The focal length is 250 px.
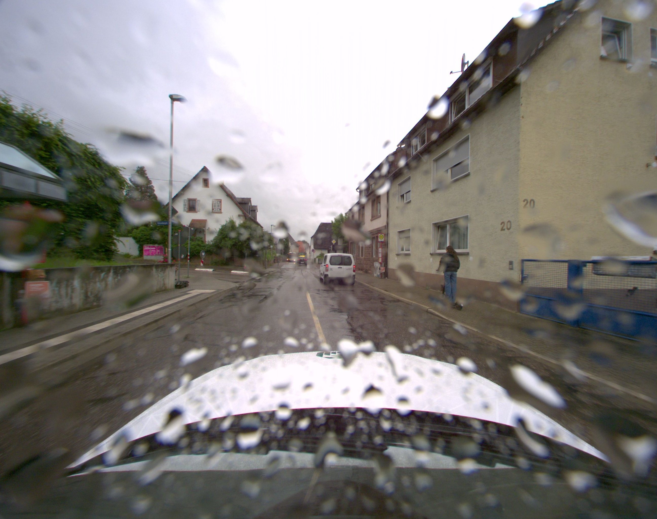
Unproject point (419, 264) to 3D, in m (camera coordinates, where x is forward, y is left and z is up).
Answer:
(12.43, -4.37, -0.31)

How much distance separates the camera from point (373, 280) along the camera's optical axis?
1575cm

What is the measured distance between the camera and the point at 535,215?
23.0ft

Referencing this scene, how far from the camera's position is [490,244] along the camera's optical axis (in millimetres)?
7913

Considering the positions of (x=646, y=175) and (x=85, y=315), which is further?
(x=646, y=175)

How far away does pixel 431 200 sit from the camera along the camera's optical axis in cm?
1138

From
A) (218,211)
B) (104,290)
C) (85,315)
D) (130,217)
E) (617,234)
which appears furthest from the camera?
(218,211)

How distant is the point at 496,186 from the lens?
7699 millimetres

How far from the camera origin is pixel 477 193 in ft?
27.8

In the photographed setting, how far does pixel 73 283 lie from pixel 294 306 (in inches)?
211

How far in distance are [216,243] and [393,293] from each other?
70.4ft

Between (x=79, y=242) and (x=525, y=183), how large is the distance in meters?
14.1

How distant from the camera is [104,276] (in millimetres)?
6723

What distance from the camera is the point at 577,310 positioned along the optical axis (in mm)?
5542

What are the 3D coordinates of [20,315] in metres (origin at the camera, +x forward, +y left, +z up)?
(4.71, 6.00, -1.08)

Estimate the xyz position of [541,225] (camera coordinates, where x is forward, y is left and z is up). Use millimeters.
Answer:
(7038, -5962, 923)

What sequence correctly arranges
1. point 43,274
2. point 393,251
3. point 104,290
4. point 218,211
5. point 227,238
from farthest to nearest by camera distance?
point 218,211
point 227,238
point 393,251
point 104,290
point 43,274

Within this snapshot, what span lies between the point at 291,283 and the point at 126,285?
765 cm

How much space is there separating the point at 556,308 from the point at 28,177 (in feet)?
34.4

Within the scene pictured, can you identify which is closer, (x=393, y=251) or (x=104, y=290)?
(x=104, y=290)

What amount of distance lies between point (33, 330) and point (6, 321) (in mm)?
450

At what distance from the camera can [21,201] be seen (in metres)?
4.21

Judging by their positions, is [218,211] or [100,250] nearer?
[100,250]
